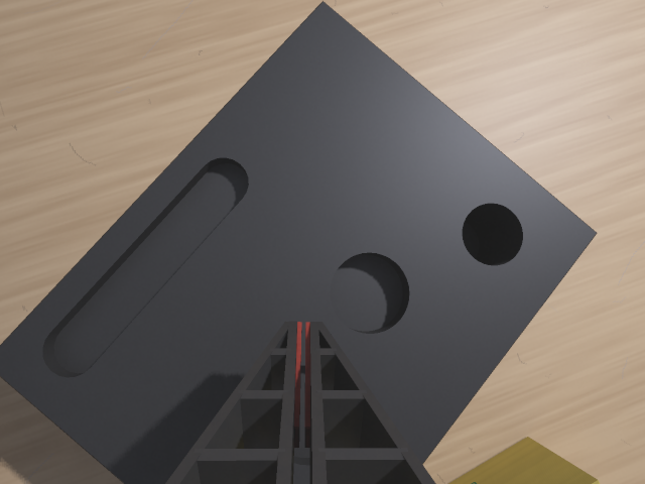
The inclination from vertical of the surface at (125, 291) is 90 deg.
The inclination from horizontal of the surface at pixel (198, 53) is 0 deg.
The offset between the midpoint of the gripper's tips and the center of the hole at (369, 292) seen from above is 2 cm.
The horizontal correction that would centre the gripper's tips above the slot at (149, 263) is 5 cm.
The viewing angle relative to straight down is 7 deg.
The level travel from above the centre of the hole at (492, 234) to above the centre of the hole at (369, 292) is 4 cm.
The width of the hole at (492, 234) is 2 cm.
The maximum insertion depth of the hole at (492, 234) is 3 cm.
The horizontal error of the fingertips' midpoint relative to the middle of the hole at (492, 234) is 6 cm.
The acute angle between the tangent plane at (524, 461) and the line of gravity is 0 deg.
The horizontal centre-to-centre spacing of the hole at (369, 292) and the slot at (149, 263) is 6 cm.
